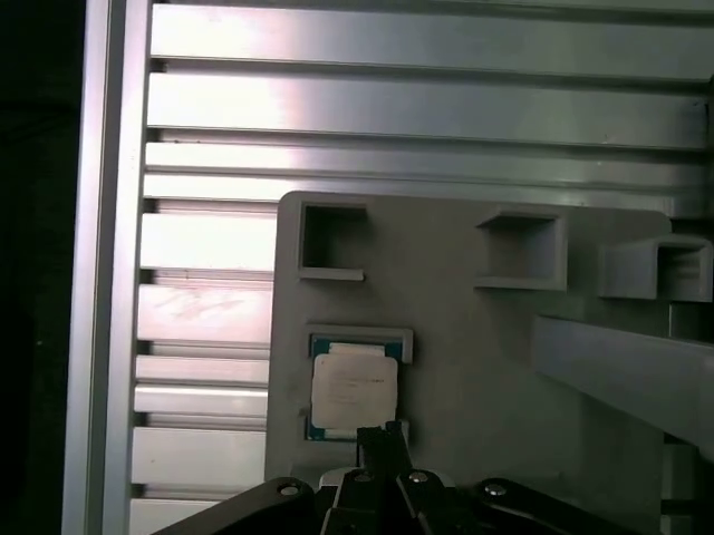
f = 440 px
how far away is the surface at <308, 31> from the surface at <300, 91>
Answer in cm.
3.5 cm
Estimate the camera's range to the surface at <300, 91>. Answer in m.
0.249 m
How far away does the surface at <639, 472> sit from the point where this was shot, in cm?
24.1 cm
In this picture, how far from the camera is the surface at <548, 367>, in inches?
8.9 in
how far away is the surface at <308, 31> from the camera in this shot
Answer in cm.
25.0 cm
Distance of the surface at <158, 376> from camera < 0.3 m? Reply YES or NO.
YES
